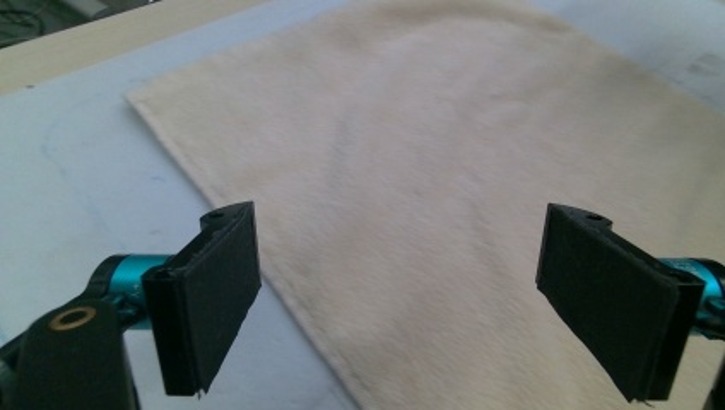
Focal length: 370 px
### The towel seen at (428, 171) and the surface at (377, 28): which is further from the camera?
the surface at (377, 28)

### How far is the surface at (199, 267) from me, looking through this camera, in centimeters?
6.9 cm

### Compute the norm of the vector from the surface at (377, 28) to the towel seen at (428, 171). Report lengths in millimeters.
153 mm

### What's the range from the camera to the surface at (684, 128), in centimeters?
28.8 cm

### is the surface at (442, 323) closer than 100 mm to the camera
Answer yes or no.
no

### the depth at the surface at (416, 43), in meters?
0.306 m

